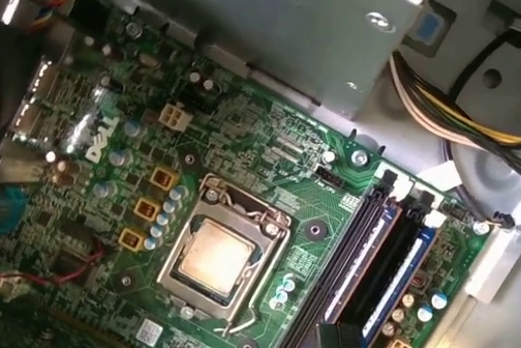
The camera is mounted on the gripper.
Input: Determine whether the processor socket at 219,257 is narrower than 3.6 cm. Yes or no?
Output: No
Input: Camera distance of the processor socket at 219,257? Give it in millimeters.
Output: 213
